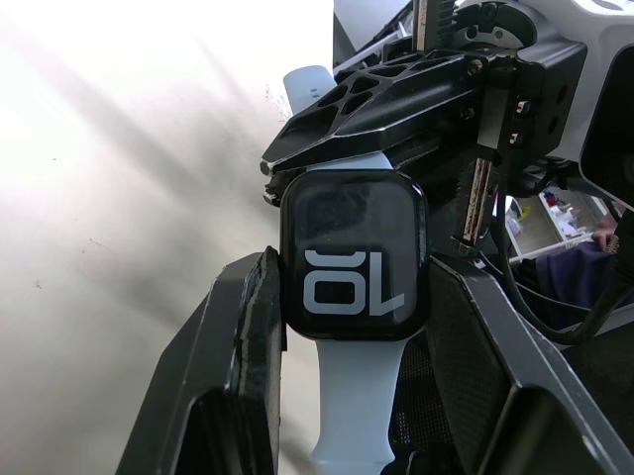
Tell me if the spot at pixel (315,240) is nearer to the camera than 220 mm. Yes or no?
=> yes
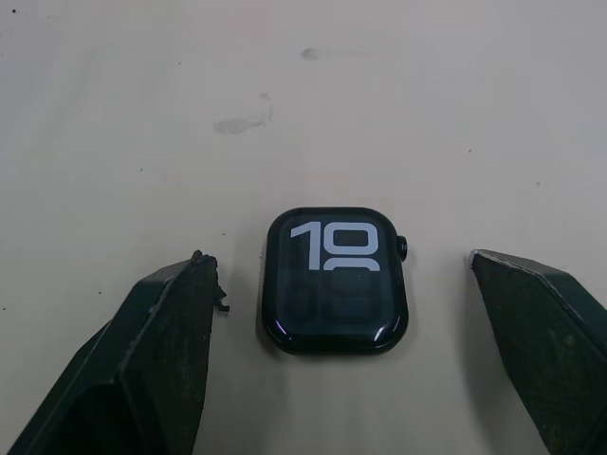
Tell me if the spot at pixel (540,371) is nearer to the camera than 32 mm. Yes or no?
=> no
